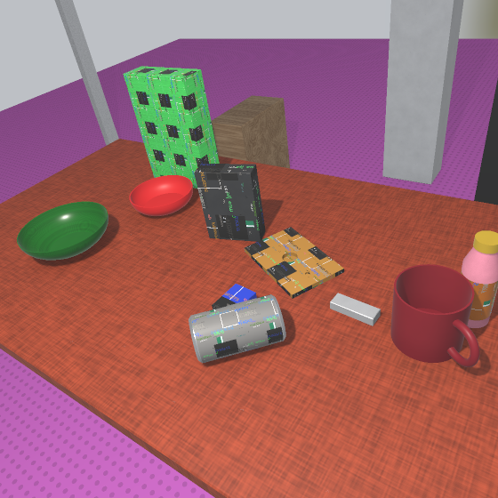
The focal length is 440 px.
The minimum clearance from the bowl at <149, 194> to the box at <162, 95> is 1.9 cm.
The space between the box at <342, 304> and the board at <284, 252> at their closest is 4.3 cm.
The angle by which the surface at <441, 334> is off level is 90°.
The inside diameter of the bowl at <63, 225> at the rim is 17.2 cm.
